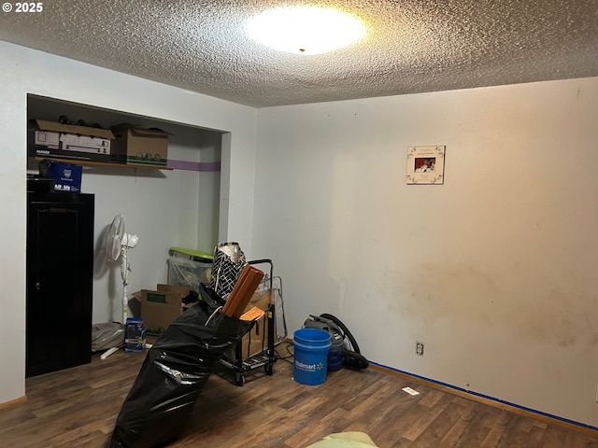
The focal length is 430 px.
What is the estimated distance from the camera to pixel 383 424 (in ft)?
9.45

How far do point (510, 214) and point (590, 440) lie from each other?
157cm

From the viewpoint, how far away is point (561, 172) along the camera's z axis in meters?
2.95

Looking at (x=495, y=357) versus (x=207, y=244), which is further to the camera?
(x=207, y=244)

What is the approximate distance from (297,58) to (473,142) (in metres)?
1.52

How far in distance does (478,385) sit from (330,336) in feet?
3.94

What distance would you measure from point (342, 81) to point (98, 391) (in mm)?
2969

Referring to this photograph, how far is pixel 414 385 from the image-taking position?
11.5 ft

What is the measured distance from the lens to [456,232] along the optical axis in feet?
11.1

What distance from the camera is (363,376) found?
12.0 ft

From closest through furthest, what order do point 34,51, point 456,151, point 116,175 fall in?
point 34,51 → point 456,151 → point 116,175

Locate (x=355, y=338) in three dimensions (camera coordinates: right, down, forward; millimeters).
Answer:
(523, 1059, 3938)

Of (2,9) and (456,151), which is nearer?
(2,9)

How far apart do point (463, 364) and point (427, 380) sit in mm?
349

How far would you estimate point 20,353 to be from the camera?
2934mm

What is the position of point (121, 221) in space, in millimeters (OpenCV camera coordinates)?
(-1613, -21, 3857)

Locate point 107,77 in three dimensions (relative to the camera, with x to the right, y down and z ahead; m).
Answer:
(-1.47, -1.13, 3.28)

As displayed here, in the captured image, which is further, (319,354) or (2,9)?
(319,354)

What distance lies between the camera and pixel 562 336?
2957mm

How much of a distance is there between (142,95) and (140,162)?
2.50 feet

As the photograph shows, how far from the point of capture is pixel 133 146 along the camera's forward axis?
4016 millimetres

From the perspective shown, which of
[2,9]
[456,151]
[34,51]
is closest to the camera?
[2,9]

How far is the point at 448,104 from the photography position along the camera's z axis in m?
3.39
